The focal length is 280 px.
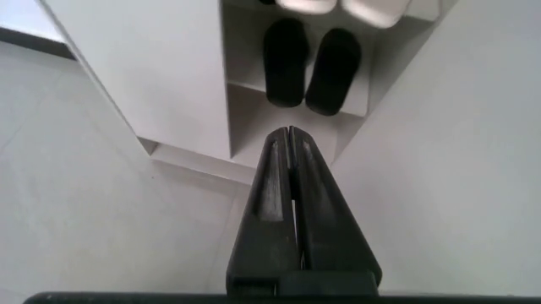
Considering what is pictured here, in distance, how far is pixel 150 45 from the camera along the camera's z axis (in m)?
0.485

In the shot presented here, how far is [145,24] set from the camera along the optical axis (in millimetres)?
446

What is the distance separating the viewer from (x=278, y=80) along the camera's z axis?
0.516 m

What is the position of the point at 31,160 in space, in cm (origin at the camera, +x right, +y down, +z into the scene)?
(-66.8, 2.9, 78.7)

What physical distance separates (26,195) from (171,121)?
0.444 metres

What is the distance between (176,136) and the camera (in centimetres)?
75.9

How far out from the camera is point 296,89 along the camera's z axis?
52.6 cm

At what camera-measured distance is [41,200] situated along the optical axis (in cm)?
72.9

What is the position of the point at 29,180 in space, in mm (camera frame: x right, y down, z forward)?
(-650, 81, 758)

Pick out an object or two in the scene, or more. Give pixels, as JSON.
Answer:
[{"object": "black slippers", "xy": [287, 64]}]

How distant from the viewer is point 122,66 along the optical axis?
557 millimetres

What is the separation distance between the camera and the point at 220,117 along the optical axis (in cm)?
63.4
